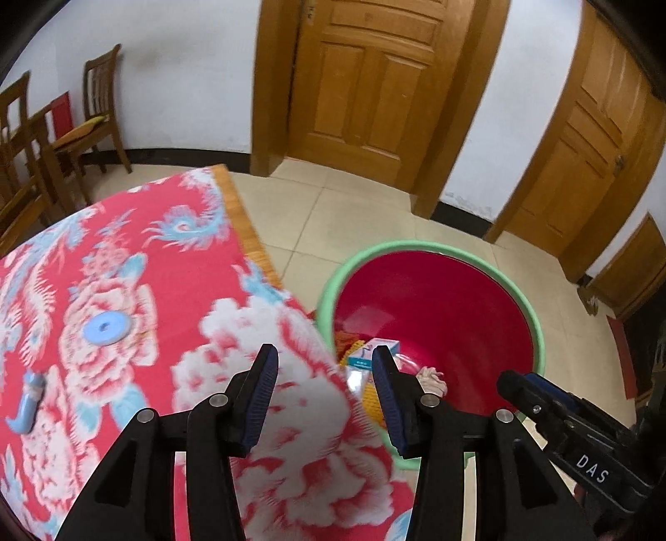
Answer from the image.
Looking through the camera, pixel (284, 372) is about 156 mm away.
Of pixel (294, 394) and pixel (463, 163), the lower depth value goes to pixel (294, 394).
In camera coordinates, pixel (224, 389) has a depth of 143 mm.
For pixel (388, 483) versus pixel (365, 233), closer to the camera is pixel (388, 483).
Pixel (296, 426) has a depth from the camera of 137 mm.
